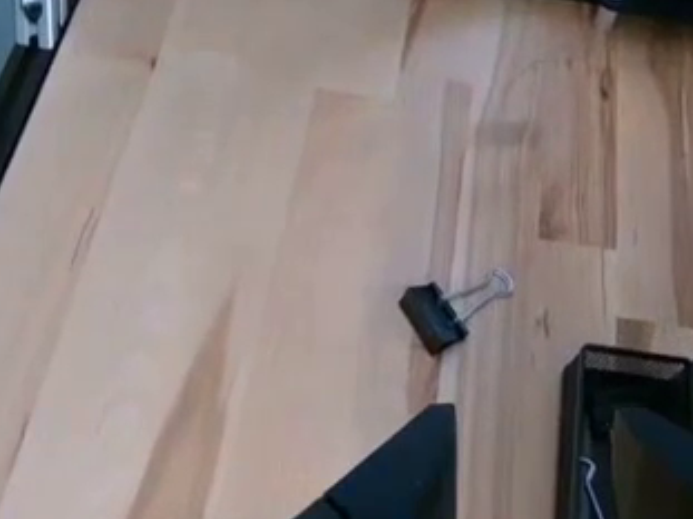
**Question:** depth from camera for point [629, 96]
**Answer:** 42.0 cm

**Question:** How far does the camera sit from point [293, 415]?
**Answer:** 33.5 cm

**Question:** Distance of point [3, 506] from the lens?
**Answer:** 32.0 cm

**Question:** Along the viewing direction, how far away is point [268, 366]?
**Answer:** 34.6 cm

